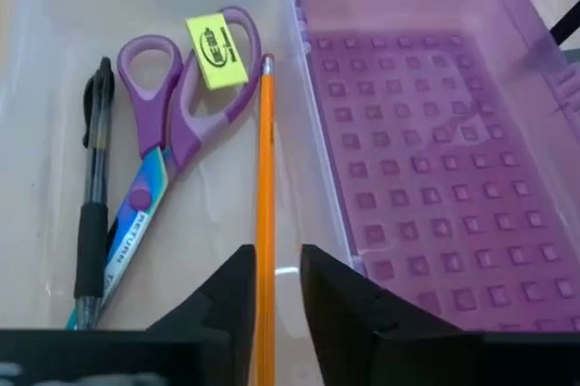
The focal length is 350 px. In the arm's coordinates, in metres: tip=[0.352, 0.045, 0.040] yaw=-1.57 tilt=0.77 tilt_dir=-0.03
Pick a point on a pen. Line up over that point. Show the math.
Pen: at (93, 235)
Spot straight below the gripper: (264, 283)
Offset right in the picture ~ -0.071 m
Offset up in the picture ~ 0.015 m
Picture right, in the arm's axes = (cos(yaw), sin(yaw)) = (cos(-1.57), sin(-1.57)) = (0.001, -1.000)
Picture up, in the arm's axes = (-sin(yaw), cos(yaw)) = (1.000, 0.001)
Move = offset right * picture right + offset up * picture up = -0.071 * (0.001, -1.000) + 0.015 * (1.000, 0.001) = (0.015, 0.071) m
New position = tip + move = (0.352, 0.045) + (0.015, 0.071) = (0.367, 0.116) m
Distance to move = sqrt(0.015**2 + 0.071**2) = 0.073 m
Lined up before the move (within 0.02 m)? 0.073 >= 0.02, so no
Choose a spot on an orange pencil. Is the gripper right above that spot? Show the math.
Orange pencil: at (267, 102)
Spot straight below the gripper: (264, 283)
Offset right in the picture ~ 0.001 m
Offset up in the picture ~ 0.084 m
Picture right, in the arm's axes = (cos(yaw), sin(yaw)) = (cos(-1.57), sin(-1.57)) = (0.001, -1.000)
Picture up, in the arm's axes = (-sin(yaw), cos(yaw)) = (1.000, 0.001)
Move = offset right * picture right + offset up * picture up = 0.001 * (0.001, -1.000) + 0.084 * (1.000, 0.001) = (0.084, -0.001) m
New position = tip + move = (0.352, 0.045) + (0.084, -0.001) = (0.436, 0.044) m
Distance to move = sqrt(0.084**2 + (-0.001)**2) = 0.084 m
Lined up (within 0.02 m)? 0.084 >= 0.02, so no
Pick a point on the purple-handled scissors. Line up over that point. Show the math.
Purple-handled scissors: at (165, 157)
Spot straight below the gripper: (264, 283)
Offset right in the picture ~ -0.045 m
Offset up in the picture ~ 0.054 m
Picture right, in the arm's axes = (cos(yaw), sin(yaw)) = (cos(-1.57), sin(-1.57)) = (0.001, -1.000)
Picture up, in the arm's axes = (-sin(yaw), cos(yaw)) = (1.000, 0.001)
Move = offset right * picture right + offset up * picture up = -0.045 * (0.001, -1.000) + 0.054 * (1.000, 0.001) = (0.054, 0.045) m
New position = tip + move = (0.352, 0.045) + (0.054, 0.045) = (0.406, 0.090) m
Distance to move = sqrt(0.054**2 + 0.045**2) = 0.070 m
Lined up before the move (within 0.02 m)? 0.070 >= 0.02, so no
